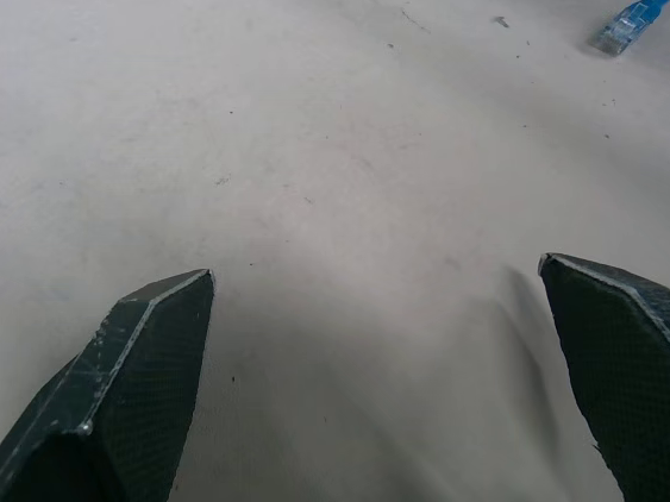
Could you check which is nearer to the camera, the surface at (584,45) or the surface at (373,307)? Answer: The surface at (373,307) is closer.
What depth would a depth sensor at the camera report for the surface at (473,230)? Use mm. Answer: That's 120 mm.
How far does the camera sit from the surface at (451,295)? Use mm. Answer: The camera is 110 mm from the surface at (451,295).
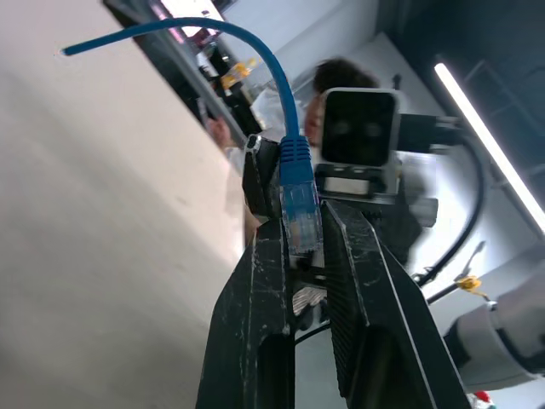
Could you check which is nearer to the camera, the surface at (132,233) or the surface at (382,102)? Answer: The surface at (382,102) is closer.
What depth would a depth sensor at the camera report for the surface at (68,154)? Use mm. Answer: That's 222 mm.
How far does the camera sit from the surface at (347,259)? Use mm. Answer: The camera is 70 mm from the surface at (347,259).
